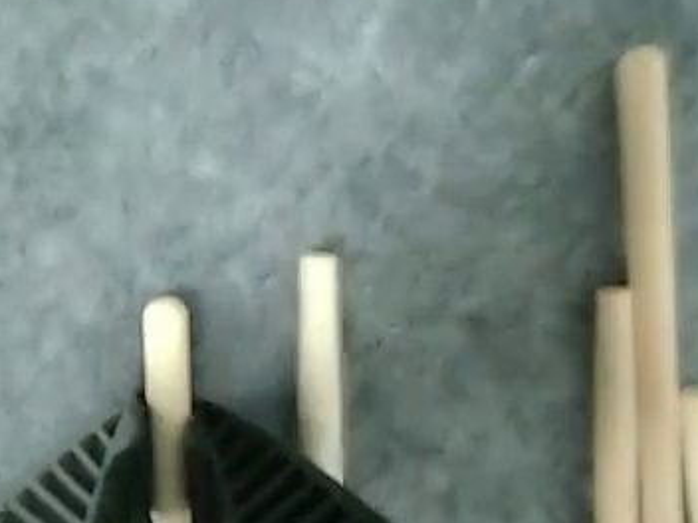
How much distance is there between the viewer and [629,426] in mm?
131

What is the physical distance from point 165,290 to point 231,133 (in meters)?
0.022

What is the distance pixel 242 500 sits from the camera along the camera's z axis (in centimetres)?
10.1

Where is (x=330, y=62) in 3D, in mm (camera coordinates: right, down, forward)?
(-2, -25, 115)

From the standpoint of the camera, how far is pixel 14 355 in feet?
0.361

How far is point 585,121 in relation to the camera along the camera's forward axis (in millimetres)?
125

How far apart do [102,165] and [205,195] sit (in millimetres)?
13

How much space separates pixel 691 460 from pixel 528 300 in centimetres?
3.5

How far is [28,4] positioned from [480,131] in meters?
0.059

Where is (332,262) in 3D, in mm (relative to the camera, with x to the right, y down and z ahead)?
(-2, 0, 118)

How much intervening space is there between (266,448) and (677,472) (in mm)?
62

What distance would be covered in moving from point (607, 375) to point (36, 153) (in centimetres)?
8.2

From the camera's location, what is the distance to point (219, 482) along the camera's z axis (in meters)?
0.103

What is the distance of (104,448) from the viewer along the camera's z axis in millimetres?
105

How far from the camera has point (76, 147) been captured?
108 millimetres

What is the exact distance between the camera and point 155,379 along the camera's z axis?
0.114 m

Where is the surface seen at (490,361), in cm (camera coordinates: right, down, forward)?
(1.9, 1.4, 12.8)

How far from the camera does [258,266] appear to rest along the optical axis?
0.117m
